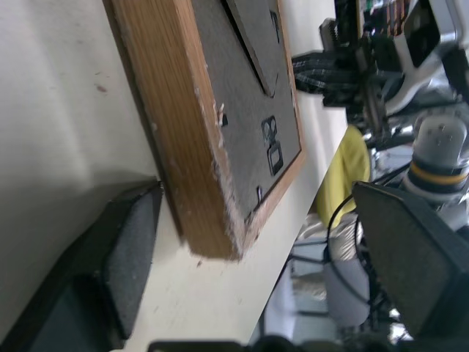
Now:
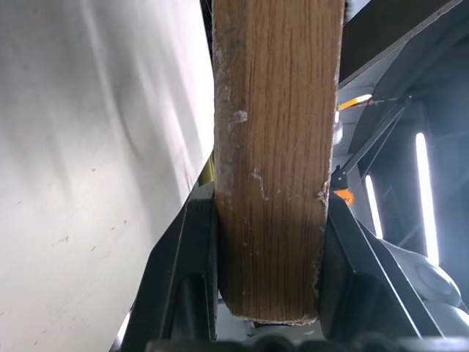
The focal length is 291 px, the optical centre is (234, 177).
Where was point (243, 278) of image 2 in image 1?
moved
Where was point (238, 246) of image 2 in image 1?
moved
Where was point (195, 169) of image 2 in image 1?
[324, 162]
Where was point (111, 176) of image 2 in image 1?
hidden
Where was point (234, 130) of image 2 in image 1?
moved
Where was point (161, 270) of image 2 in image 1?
on the gripper
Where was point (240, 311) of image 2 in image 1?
on the gripper
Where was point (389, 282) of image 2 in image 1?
on the gripper
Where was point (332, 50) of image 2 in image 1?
moved
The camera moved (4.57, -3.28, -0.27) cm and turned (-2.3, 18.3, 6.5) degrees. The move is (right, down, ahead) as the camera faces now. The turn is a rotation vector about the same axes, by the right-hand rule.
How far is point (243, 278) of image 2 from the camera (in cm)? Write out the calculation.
In image 1: it moved, so can't triangulate
Depth ≈ 7.3 cm
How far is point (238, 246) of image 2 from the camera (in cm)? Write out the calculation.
In image 1: it moved, so can't triangulate
Depth ≈ 7.0 cm
